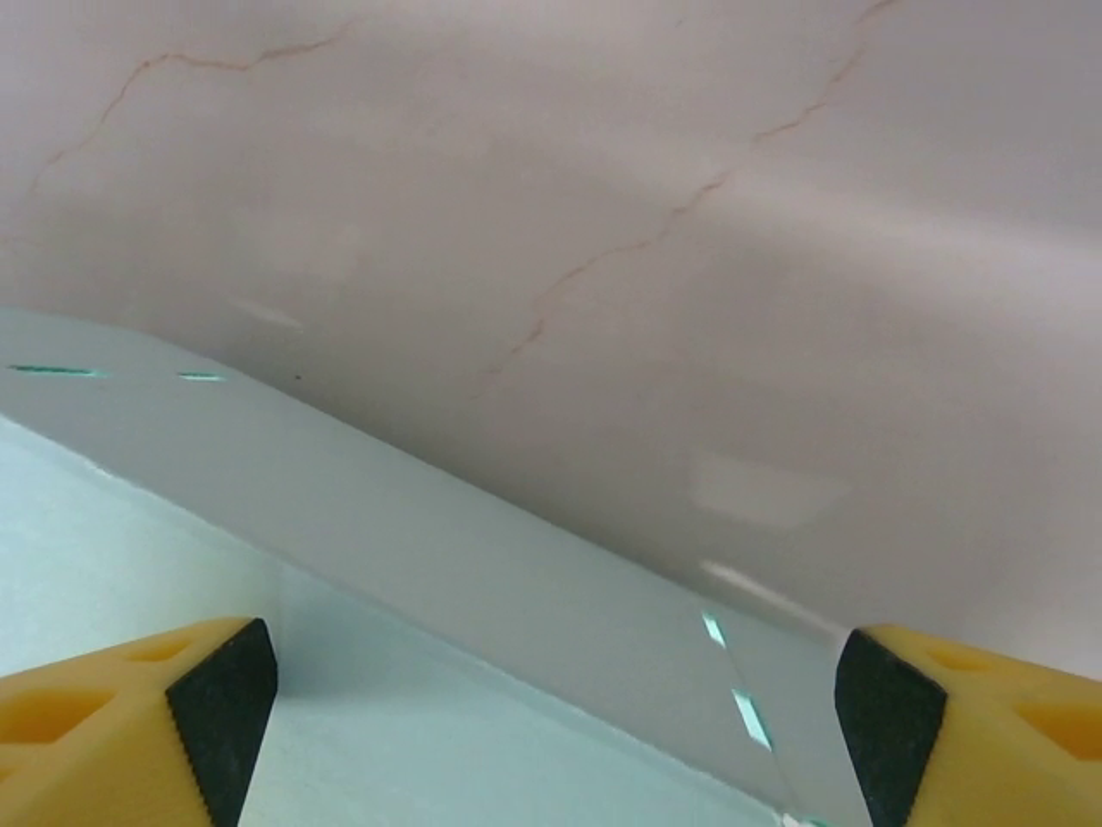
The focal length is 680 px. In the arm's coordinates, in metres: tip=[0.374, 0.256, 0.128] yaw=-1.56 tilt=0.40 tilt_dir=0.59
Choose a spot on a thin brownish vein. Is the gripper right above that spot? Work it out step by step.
Thin brownish vein: pixel (293, 50)
Spot straight below the gripper: (639, 477)
Offset right in the picture ≈ -0.109 m
Offset up in the picture ≈ 0.128 m
Picture right, in the arm's axes = (cos(yaw), sin(yaw)) = (cos(-1.56), sin(-1.56)) = (0.011, -1.000)
Picture up, in the arm's axes = (-sin(yaw), cos(yaw)) = (1.000, 0.011)
Move = offset right × picture right + offset up × picture up = -0.109 × (0.011, -1.000) + 0.128 × (1.000, 0.011) = (0.127, 0.110) m
Goal = tip + move = (0.374, 0.256) + (0.127, 0.110) = (0.501, 0.366) m
Length of the move = √(0.127² + 0.110²) = 0.168 m
Lined up (within 0.02 m)? 0.168 ≥ 0.02, so no
